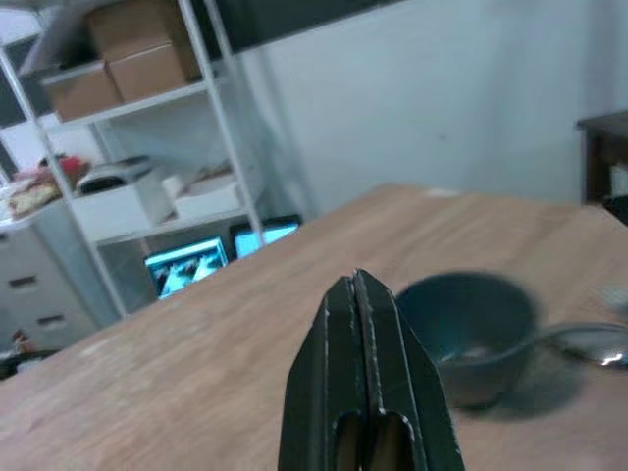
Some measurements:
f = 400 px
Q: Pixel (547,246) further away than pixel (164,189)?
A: no
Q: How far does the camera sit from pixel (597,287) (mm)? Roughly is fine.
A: approx. 331 mm
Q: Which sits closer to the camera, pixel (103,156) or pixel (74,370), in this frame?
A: pixel (74,370)
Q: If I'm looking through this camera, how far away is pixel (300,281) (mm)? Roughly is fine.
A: approx. 483 mm
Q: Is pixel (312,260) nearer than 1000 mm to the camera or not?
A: yes
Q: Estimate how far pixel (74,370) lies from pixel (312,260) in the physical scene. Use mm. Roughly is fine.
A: approx. 301 mm
